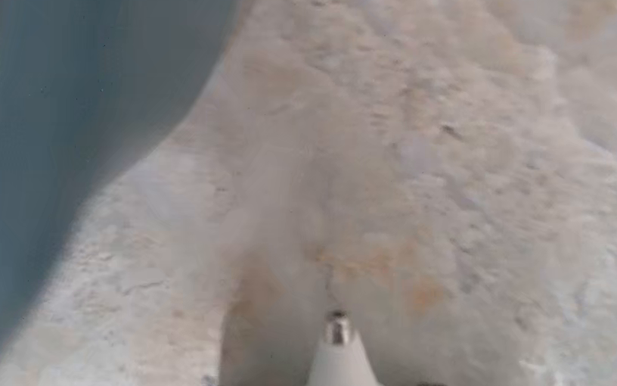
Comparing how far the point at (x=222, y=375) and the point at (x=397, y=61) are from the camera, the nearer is the point at (x=397, y=61).
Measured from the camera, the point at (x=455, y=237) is 9.3cm away.
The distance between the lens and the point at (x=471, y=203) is 9.1cm.
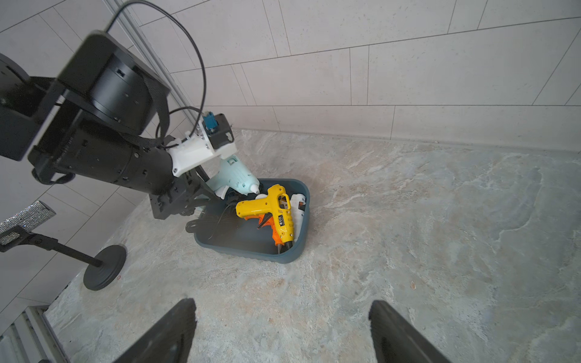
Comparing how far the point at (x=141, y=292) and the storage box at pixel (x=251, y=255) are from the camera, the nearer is the storage box at pixel (x=251, y=255).
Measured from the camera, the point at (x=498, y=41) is 32.0cm away.
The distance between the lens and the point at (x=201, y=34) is 54.6cm.
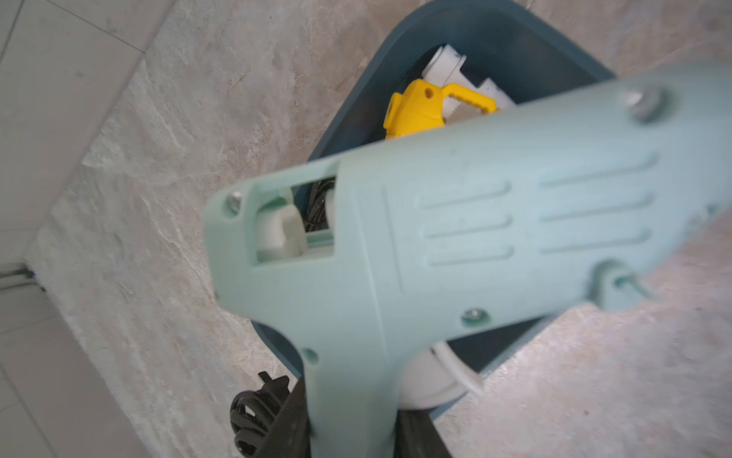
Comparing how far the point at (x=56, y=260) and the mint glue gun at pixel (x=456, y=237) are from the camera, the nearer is the mint glue gun at pixel (x=456, y=237).
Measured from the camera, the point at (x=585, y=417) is 20.4cm away.
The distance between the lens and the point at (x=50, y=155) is 28.6cm.
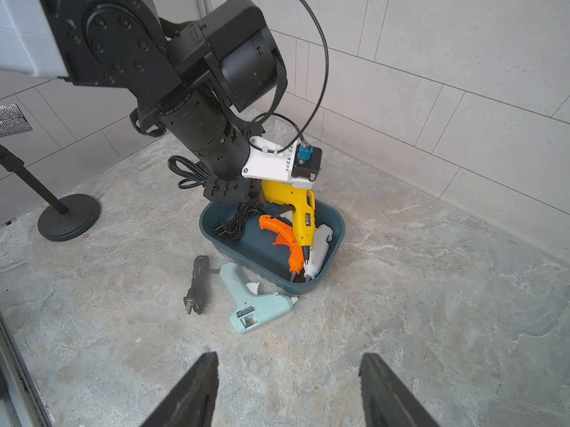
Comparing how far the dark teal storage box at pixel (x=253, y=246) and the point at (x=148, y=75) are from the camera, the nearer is the point at (x=148, y=75).
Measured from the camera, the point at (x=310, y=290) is 40.4cm away.
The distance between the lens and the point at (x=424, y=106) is 46.9cm.
